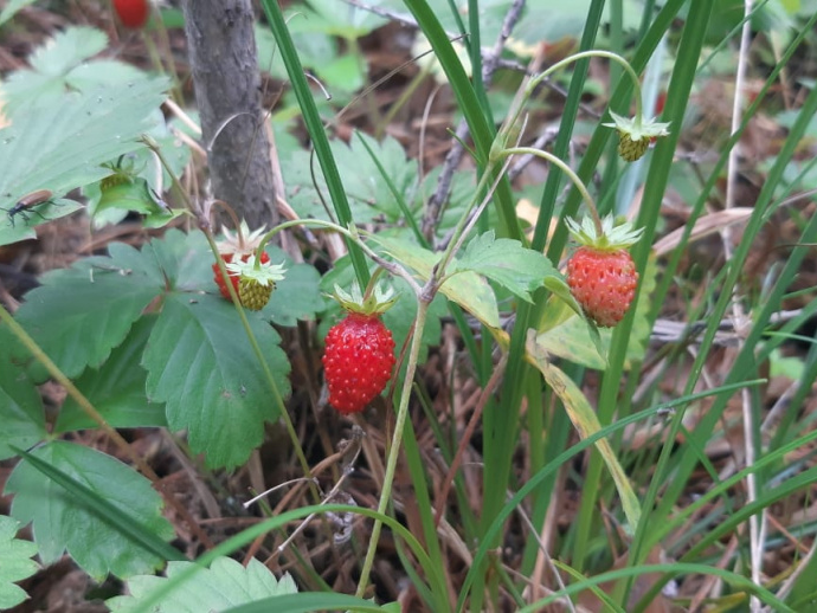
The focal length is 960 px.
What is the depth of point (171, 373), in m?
0.163
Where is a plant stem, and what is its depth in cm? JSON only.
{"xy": [396, 441], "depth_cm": 13.1}
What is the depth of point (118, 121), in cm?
16.3
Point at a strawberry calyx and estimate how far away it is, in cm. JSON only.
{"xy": [604, 234], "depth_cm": 14.3}
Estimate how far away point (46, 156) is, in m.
0.163
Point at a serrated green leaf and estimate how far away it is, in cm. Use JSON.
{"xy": [50, 155], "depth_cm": 16.3}
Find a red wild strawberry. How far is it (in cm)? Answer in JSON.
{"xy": [359, 352], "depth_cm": 14.4}
